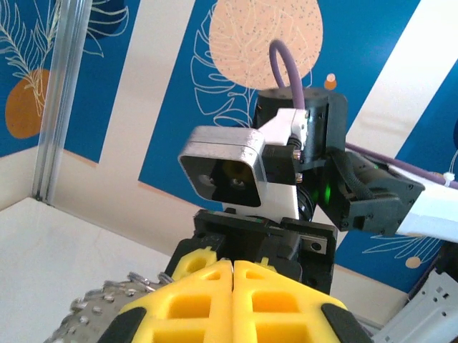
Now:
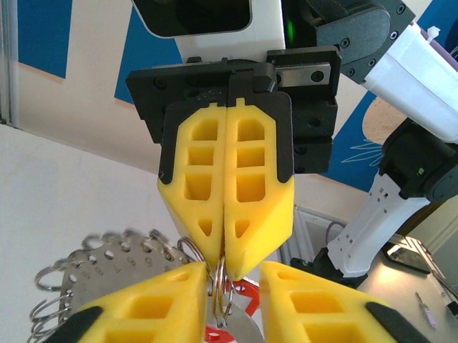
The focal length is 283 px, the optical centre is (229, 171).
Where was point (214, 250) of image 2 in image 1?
moved
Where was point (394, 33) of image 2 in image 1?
moved
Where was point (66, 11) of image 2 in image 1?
[108, 110]
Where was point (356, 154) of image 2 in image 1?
[378, 244]
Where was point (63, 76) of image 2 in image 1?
[97, 161]
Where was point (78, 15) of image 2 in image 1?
[117, 113]
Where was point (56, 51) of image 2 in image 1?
[94, 140]
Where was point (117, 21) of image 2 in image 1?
[148, 117]
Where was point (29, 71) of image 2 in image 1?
[70, 156]
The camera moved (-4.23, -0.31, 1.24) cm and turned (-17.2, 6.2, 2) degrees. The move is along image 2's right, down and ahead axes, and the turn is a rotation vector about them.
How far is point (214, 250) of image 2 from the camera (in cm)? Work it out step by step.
Same point in image 1: it moved, so can't triangulate
Depth by eye ≈ 9.4 cm
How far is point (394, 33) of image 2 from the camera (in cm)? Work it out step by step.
Same point in image 1: it moved, so can't triangulate
Depth by eye ≈ 20.8 cm
